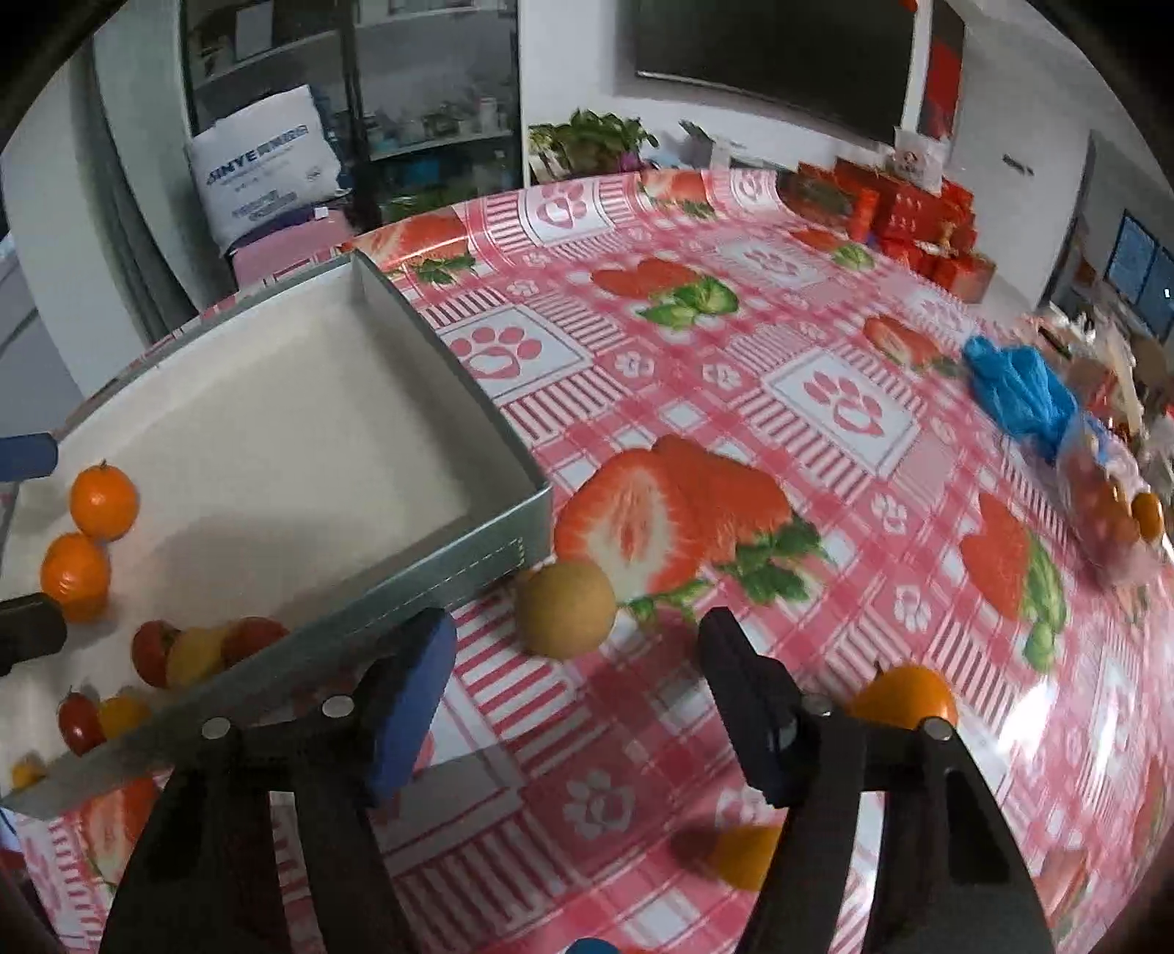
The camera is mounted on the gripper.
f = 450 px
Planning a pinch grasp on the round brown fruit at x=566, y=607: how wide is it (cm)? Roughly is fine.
The estimated width of the round brown fruit at x=566, y=607 is 3 centimetres.

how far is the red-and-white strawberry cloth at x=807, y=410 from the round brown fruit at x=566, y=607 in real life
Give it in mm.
Measured in 3D, the distance from the round brown fruit at x=566, y=607 to the red-and-white strawberry cloth at x=807, y=410 is 150 millimetres.

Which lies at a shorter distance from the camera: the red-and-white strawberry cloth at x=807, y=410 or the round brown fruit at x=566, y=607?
Looking at the red-and-white strawberry cloth at x=807, y=410 and the round brown fruit at x=566, y=607, what sits nearer the lens is the round brown fruit.

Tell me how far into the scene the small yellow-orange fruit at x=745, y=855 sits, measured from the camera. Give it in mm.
Looking through the camera, the small yellow-orange fruit at x=745, y=855 is about 75 millimetres away.

